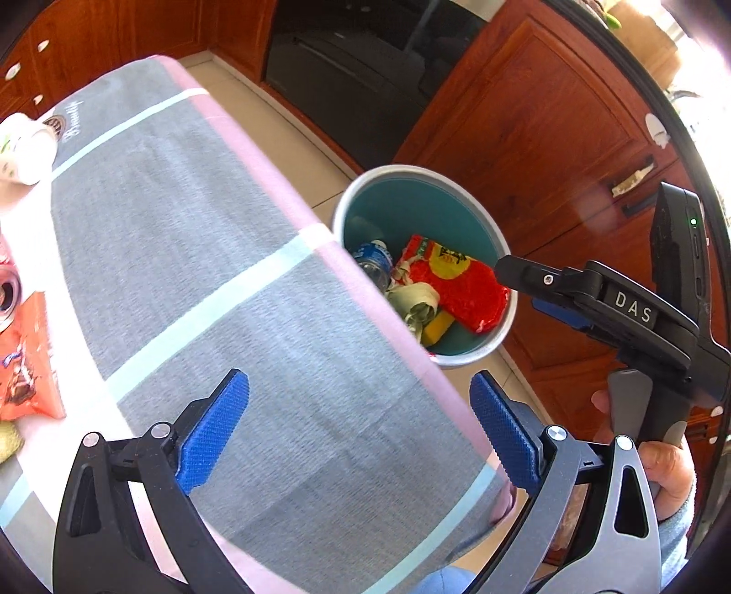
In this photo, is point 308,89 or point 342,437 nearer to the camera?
point 342,437

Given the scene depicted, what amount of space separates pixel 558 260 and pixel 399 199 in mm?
376

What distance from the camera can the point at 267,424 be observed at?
0.135 meters

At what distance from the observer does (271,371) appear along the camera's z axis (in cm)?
14.4

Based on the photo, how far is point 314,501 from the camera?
128 millimetres

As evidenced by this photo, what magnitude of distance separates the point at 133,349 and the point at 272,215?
121mm

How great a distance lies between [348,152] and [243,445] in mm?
772

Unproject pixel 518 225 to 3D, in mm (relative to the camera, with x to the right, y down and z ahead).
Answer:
(328, -144, 495)

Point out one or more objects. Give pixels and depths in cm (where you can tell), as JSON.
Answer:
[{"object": "crumpled yellowish bag", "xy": [416, 304], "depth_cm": 30.1}, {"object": "cloth-covered table", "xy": [192, 238], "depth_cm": 15.1}, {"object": "clear water bottle", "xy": [375, 261]}, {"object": "dark appliance", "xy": [366, 69], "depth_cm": 49.0}, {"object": "white cup", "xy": [23, 146]}, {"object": "can", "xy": [7, 293]}]

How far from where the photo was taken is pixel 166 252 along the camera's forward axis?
143 millimetres

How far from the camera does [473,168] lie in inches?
19.47

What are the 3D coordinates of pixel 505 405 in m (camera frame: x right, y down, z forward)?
(0.050, 0.036, 0.081)

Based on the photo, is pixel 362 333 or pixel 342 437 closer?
pixel 342 437

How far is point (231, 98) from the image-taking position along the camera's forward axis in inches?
31.50

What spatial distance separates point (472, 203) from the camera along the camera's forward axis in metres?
0.330

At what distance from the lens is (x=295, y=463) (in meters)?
0.132

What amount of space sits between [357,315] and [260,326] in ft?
0.190

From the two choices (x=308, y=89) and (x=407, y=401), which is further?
(x=308, y=89)
